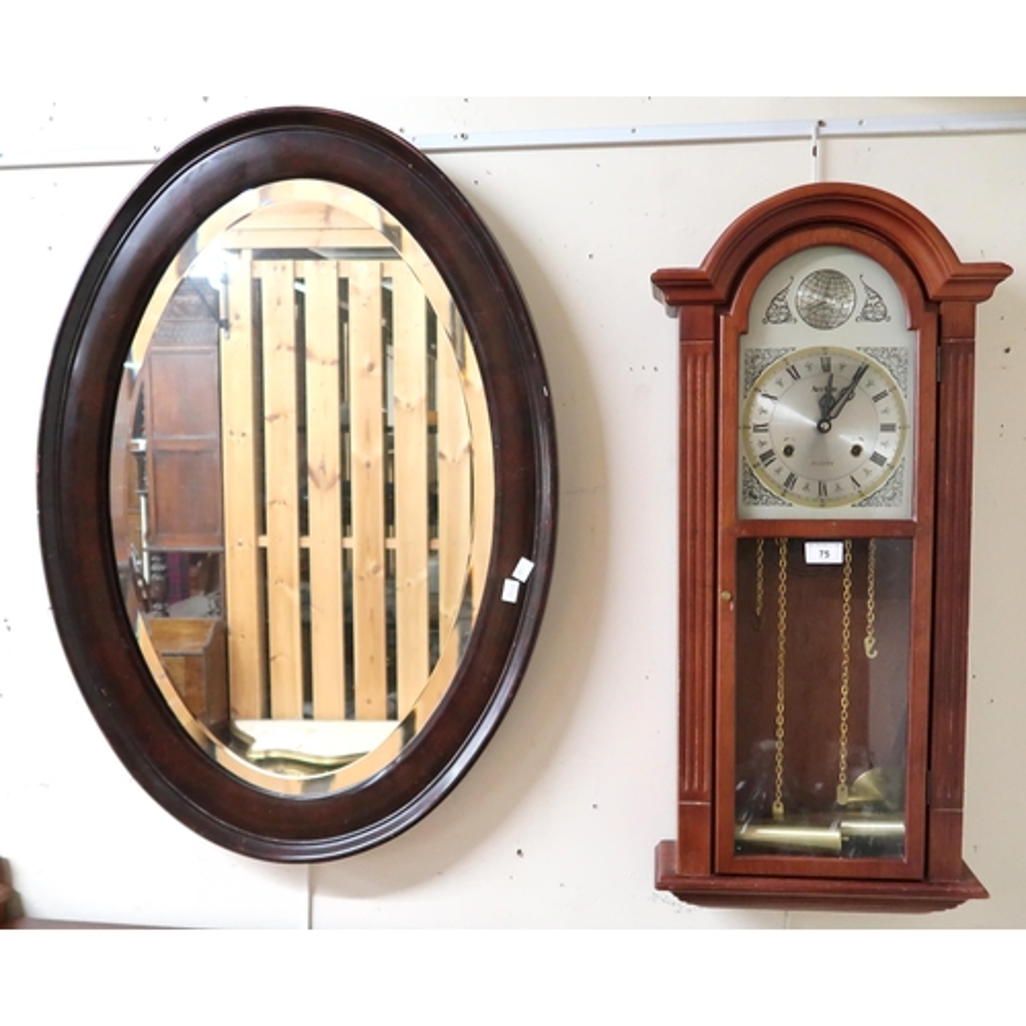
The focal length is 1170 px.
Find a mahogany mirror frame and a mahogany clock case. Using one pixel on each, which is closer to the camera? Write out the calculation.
Mahogany mirror frame: at (89, 483), depth ≈ 119.6 cm
Mahogany clock case: at (825, 522), depth ≈ 108.5 cm
Compare the depths: 108.5 < 119.6
Closer to the camera: mahogany clock case
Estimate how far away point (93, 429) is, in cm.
119.3
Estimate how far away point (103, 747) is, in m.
1.24
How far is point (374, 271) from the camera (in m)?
1.17
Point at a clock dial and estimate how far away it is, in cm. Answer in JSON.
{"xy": [823, 427], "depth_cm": 109.7}
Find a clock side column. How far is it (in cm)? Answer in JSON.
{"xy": [953, 592], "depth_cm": 107.9}
